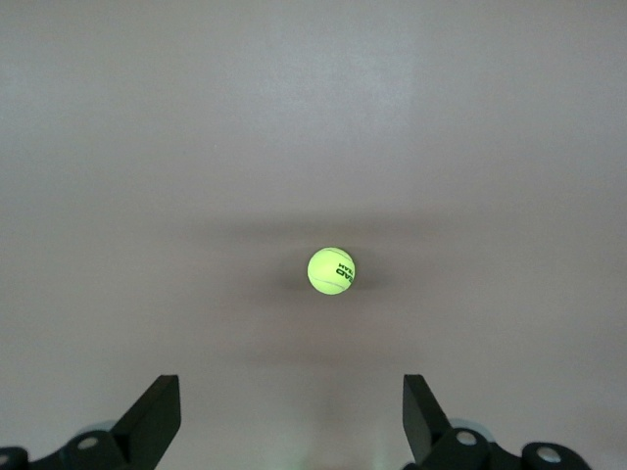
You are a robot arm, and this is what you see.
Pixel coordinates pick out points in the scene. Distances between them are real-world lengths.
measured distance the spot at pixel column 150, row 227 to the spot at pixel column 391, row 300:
35.5 cm
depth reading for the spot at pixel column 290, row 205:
51.2 cm
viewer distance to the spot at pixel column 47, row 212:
53.0 cm
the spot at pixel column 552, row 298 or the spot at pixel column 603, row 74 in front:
the spot at pixel column 603, row 74
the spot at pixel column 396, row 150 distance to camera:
48.3 cm
